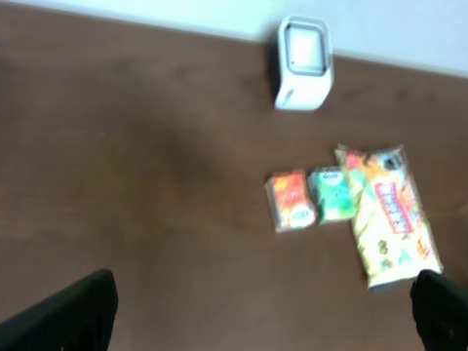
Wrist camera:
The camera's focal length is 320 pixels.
the pale green packet at pixel (330, 191) distance from fingertips ... 37.9 centimeters
the yellow wipes packet at pixel (397, 249) separation from fingertips ... 40.4 centimeters
